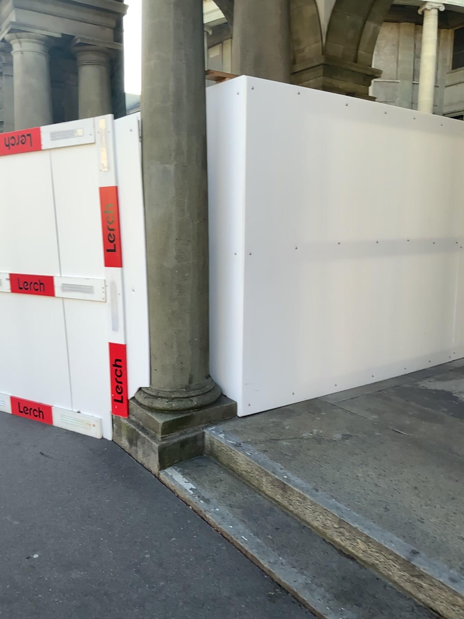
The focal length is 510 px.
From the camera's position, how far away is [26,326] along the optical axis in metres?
3.92

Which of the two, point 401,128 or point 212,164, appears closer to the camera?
point 212,164

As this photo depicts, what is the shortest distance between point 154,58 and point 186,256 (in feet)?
3.72

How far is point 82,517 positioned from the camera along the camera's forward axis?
2.63m

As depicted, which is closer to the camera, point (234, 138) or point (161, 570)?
point (161, 570)

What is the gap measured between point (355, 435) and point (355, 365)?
3.14 feet

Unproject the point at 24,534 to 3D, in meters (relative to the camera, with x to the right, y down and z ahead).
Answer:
(-1.01, 1.13, 2.51)

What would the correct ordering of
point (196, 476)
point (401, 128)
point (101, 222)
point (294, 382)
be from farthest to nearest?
point (401, 128) → point (294, 382) → point (101, 222) → point (196, 476)

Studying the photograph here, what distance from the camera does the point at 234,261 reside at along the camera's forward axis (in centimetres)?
321

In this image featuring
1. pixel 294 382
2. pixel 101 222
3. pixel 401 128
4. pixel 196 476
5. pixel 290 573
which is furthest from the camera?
pixel 401 128

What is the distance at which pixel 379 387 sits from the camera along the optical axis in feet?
13.1

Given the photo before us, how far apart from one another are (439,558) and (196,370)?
175 centimetres

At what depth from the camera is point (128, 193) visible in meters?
3.14

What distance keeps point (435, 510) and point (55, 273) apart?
9.20 feet

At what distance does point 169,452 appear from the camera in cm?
309

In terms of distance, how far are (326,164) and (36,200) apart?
2.04m

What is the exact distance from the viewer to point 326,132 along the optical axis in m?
3.41

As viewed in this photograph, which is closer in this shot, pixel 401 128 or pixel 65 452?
pixel 65 452

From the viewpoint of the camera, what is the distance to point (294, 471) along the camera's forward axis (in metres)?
2.67

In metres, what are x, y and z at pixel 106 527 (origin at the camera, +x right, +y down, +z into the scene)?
(-0.62, 1.11, 2.54)

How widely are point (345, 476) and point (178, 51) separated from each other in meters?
2.47

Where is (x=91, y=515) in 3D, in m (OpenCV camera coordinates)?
(-0.72, 1.09, 2.65)

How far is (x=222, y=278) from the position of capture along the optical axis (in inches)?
134
